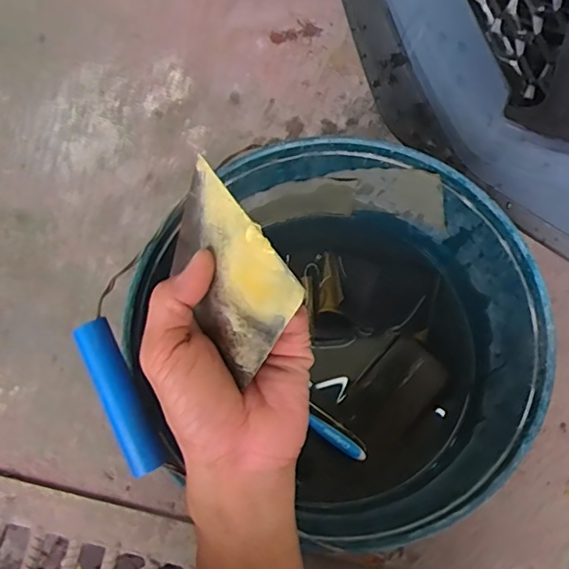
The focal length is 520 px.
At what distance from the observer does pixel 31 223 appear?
2.588 feet

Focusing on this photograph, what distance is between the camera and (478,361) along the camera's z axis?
470mm

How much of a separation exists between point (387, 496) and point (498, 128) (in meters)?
0.35

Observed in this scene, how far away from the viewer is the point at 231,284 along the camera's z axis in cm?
28.6

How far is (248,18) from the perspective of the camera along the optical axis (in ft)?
2.78

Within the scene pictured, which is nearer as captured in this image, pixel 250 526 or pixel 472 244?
pixel 250 526

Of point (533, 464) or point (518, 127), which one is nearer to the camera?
point (518, 127)

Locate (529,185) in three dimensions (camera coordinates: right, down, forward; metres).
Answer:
(0.237, -0.096, 0.507)

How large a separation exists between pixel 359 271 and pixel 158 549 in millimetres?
420

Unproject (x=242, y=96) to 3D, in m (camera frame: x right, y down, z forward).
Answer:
(-0.065, -0.290, 0.810)

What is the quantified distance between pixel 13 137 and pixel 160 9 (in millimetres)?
318

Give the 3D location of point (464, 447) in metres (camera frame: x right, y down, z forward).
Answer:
(0.153, 0.138, 0.444)

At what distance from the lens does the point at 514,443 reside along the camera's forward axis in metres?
0.37

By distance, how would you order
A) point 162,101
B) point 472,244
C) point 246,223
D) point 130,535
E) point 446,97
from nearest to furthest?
point 246,223, point 472,244, point 446,97, point 130,535, point 162,101

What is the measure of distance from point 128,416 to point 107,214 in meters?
0.54

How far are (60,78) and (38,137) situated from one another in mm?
105

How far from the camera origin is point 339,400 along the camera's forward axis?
1.562 ft

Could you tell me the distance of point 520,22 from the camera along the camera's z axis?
0.49 meters

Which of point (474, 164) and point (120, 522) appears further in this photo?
point (120, 522)

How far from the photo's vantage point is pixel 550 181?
48.3cm

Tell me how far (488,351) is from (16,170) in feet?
2.44

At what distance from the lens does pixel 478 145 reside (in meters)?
0.52

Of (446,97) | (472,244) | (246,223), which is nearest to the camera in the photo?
(246,223)
